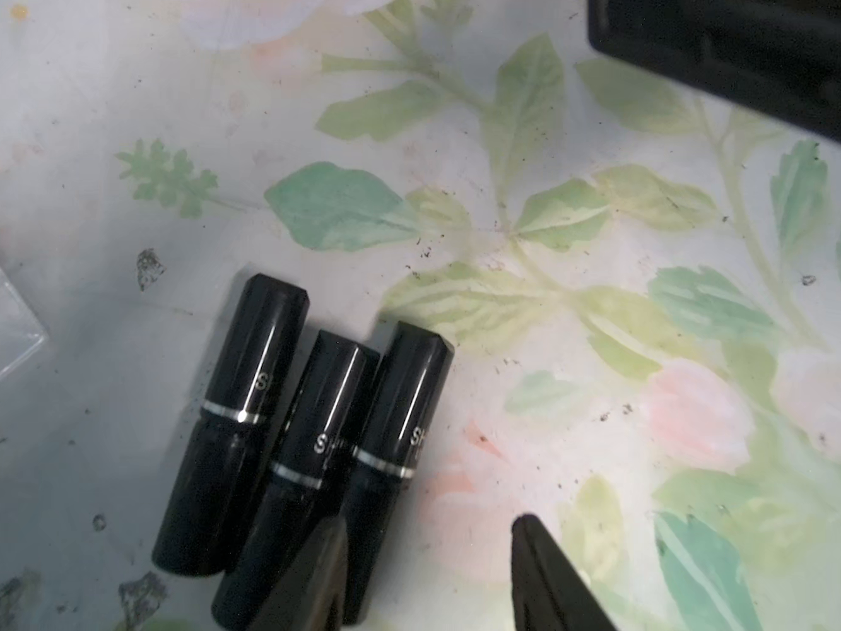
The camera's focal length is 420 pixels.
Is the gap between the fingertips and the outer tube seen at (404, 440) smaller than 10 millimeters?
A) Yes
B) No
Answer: B
